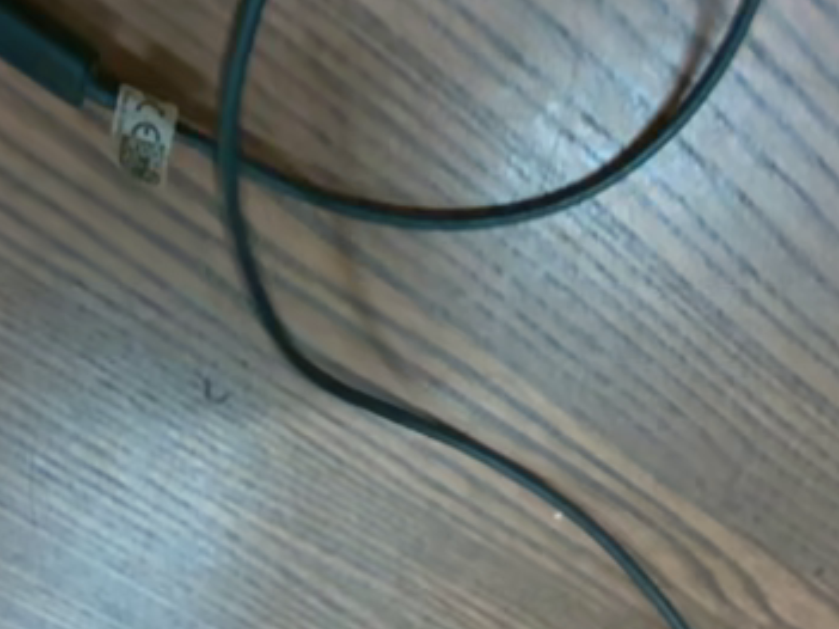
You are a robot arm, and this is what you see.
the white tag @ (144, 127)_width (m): 0.011
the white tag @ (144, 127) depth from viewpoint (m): 0.148
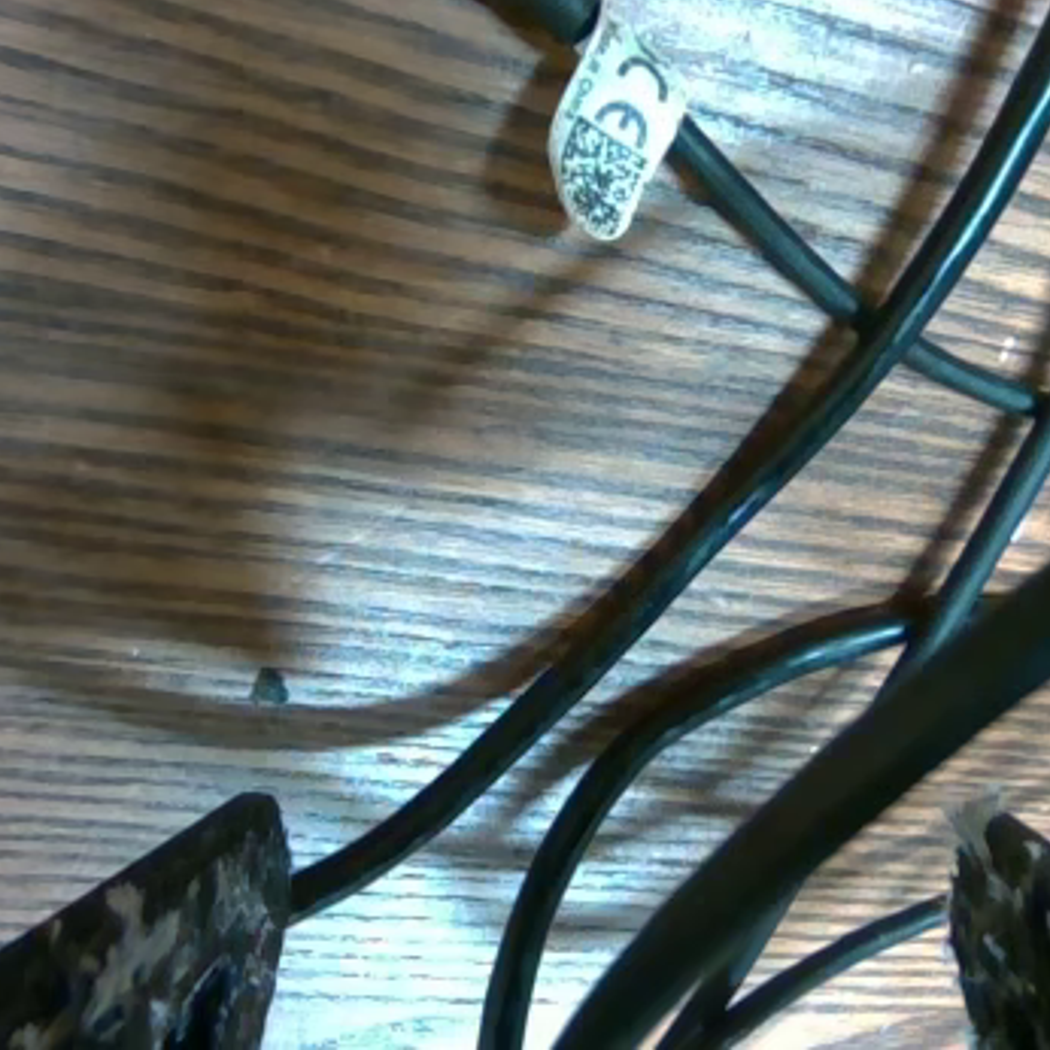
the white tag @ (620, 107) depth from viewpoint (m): 0.083
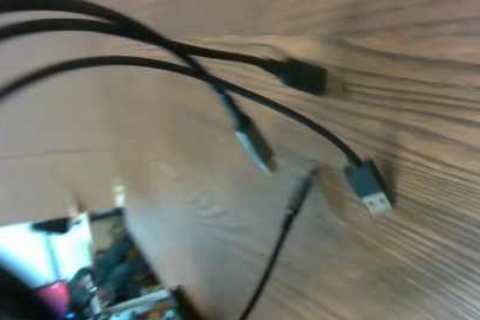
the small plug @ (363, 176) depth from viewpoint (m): 0.201
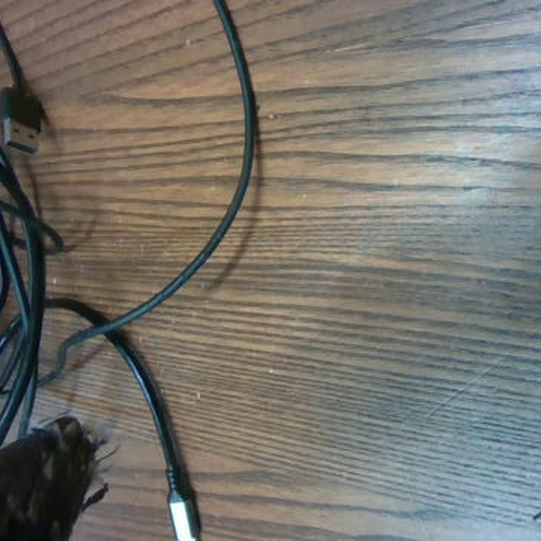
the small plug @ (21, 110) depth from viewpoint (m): 0.215
